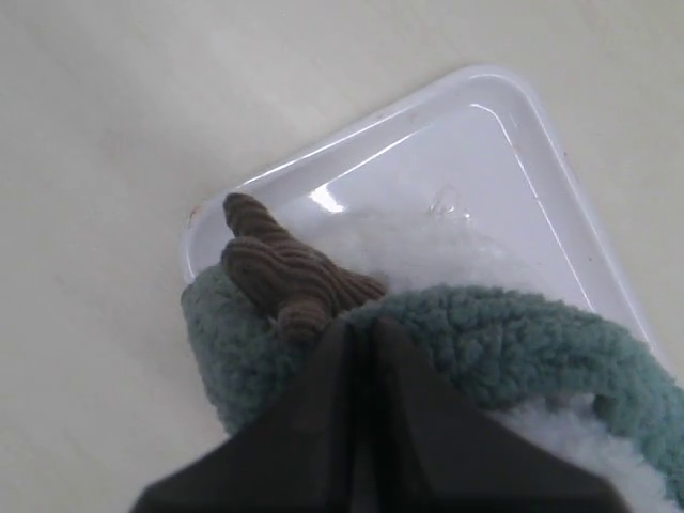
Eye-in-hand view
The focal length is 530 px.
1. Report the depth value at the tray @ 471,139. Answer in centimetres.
26.6 centimetres
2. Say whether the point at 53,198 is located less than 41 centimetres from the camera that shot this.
yes
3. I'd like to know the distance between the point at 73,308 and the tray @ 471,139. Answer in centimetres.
21.6 centimetres
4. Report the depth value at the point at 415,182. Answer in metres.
0.266 metres
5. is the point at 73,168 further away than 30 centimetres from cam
no
